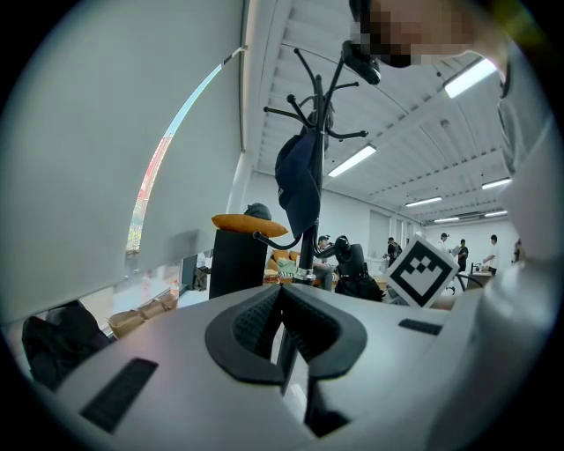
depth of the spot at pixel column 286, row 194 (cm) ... 27.9
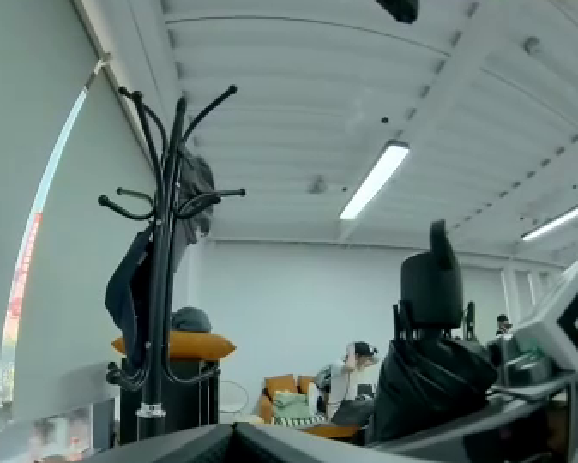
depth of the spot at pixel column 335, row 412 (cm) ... 221.7
